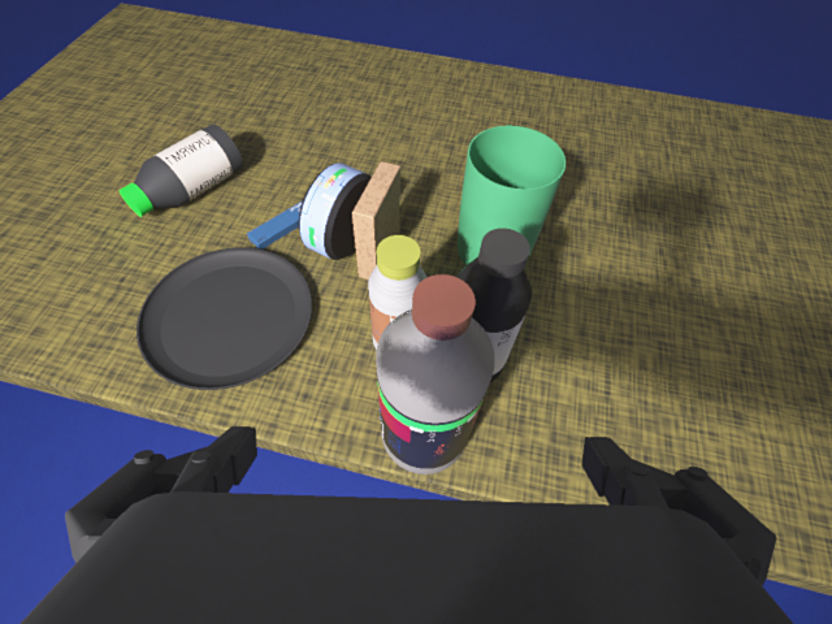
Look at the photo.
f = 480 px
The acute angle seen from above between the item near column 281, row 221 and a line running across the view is 44°.
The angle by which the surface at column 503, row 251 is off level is 0°.
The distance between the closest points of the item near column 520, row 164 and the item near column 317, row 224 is 8cm.
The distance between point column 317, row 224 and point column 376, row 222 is 5cm.
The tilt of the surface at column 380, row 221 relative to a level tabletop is 90°.
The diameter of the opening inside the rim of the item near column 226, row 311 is 14cm.
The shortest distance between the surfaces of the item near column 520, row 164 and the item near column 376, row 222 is 6cm.
